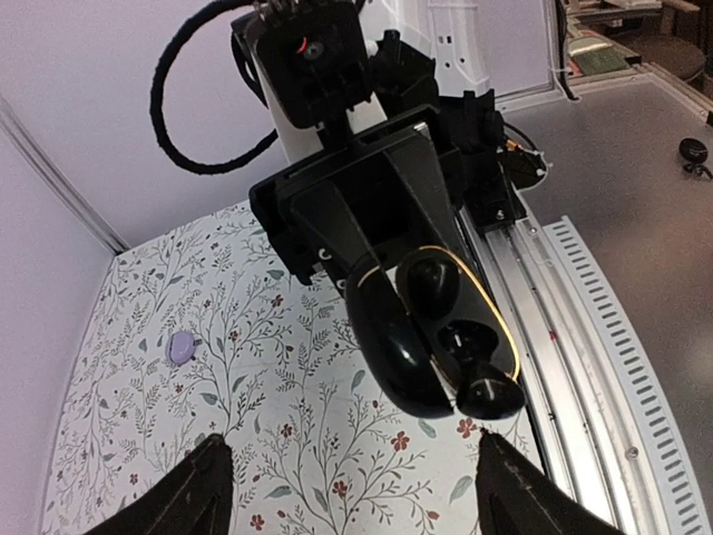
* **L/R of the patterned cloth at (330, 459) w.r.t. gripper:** left
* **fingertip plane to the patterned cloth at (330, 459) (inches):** 6.3
